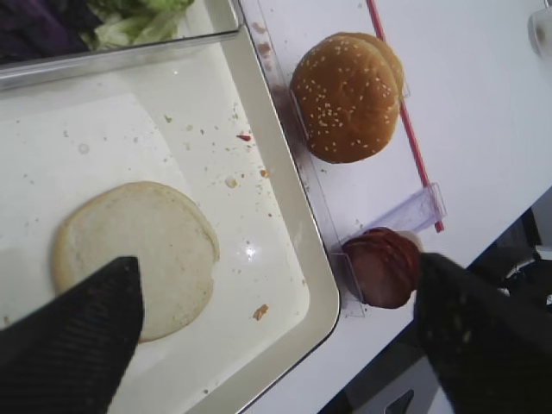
**How far from the tips of my gripper is the cream tray at (258, 215), in centimeters? Digits only.**
19.0

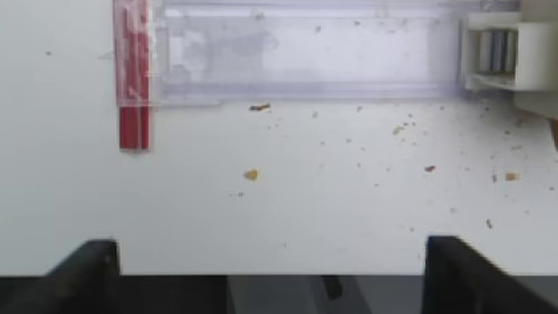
**How far from the tips of my gripper is the white holder block at (533, 52), in centimeters? Digits only.**
11.5

